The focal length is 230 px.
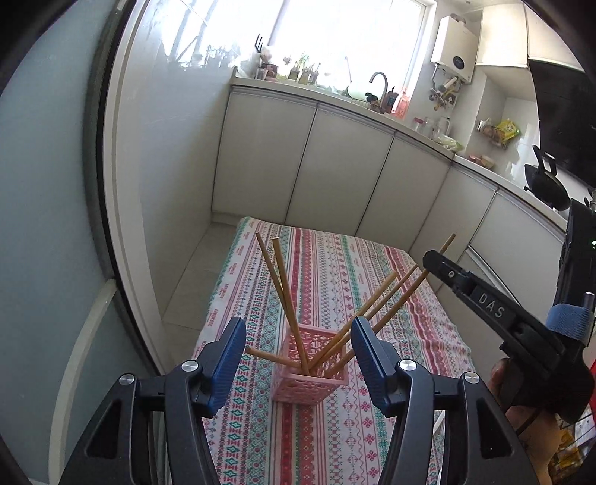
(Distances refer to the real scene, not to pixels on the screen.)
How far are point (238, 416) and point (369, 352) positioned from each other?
25.1 cm

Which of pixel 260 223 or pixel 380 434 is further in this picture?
pixel 260 223

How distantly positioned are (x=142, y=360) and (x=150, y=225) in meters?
0.34

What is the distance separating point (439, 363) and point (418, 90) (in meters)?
1.76

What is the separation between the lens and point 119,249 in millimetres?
199

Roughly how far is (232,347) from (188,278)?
2.790 feet

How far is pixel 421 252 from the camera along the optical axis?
123.6 centimetres

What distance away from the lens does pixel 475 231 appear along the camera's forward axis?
0.83 m

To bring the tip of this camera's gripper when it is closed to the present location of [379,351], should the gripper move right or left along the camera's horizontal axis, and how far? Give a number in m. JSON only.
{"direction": "right", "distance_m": 0.035}

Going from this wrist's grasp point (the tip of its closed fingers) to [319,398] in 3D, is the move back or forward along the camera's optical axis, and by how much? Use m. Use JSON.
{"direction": "forward", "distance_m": 0.138}

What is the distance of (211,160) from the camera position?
0.90 metres

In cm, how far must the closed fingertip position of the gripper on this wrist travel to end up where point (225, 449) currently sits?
23.0

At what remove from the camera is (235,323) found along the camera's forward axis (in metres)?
0.11

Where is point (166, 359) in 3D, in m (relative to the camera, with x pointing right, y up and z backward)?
(-0.279, -0.204, -0.394)

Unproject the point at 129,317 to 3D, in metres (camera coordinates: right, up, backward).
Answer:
(-0.232, -0.075, -0.245)

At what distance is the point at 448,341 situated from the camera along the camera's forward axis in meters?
0.46

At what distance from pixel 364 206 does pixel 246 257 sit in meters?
0.84

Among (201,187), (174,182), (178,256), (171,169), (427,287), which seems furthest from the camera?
(201,187)

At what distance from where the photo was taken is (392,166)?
3.381 ft

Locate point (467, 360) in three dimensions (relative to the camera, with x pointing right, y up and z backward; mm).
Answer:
(417, -242, -418)

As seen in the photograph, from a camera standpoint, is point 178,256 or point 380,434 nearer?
point 380,434

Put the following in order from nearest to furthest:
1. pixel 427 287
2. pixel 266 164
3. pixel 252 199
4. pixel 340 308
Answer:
1. pixel 340 308
2. pixel 427 287
3. pixel 266 164
4. pixel 252 199

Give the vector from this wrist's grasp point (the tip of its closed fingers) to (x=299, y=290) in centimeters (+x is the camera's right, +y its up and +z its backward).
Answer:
(0.0, -2.5, -35.9)

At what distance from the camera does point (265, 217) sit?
3.888 feet

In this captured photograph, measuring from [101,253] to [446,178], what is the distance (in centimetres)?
144.3

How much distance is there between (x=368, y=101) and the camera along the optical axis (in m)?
1.14

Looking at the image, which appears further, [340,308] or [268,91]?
[268,91]
